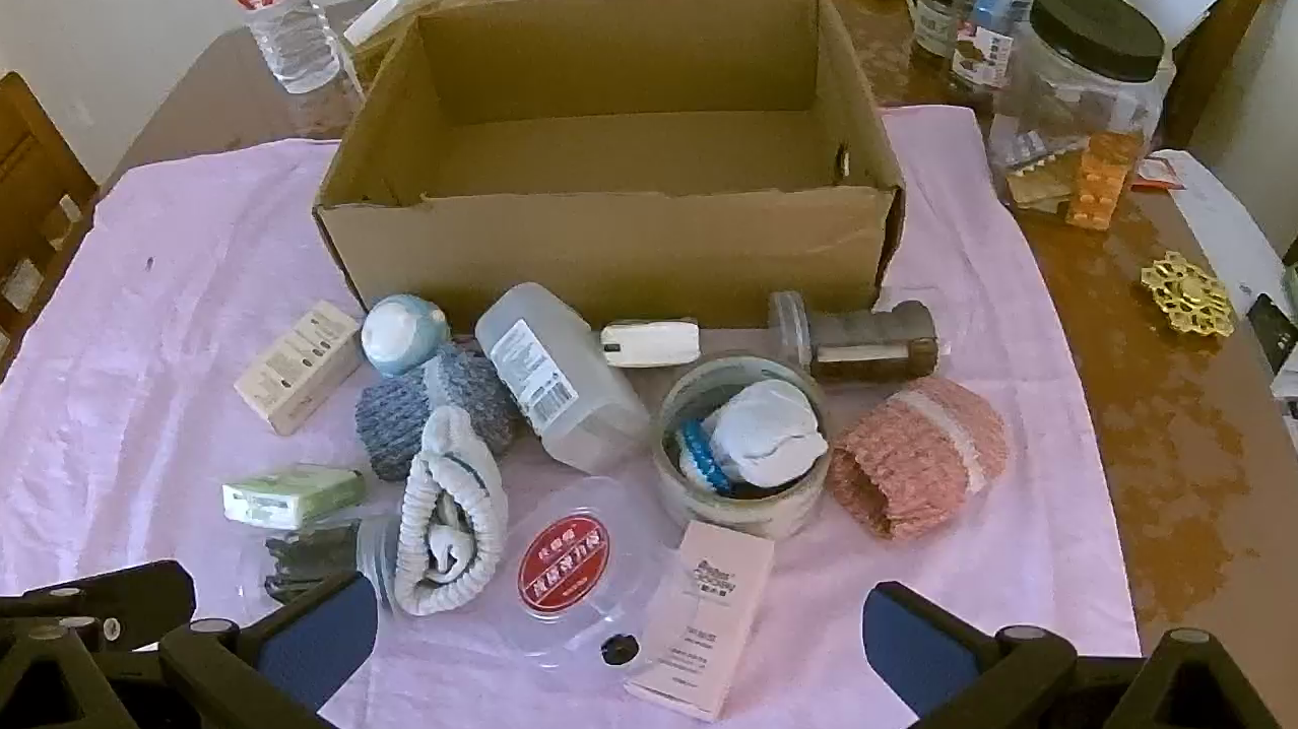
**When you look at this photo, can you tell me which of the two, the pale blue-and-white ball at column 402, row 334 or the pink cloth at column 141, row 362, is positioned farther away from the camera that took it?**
The pink cloth

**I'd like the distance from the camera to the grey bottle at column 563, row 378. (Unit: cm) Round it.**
33cm

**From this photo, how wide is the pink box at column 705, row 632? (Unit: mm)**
41mm

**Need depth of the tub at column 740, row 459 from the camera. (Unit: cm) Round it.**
30cm

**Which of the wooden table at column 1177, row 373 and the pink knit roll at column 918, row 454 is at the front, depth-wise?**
The pink knit roll

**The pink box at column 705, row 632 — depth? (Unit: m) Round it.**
0.29m

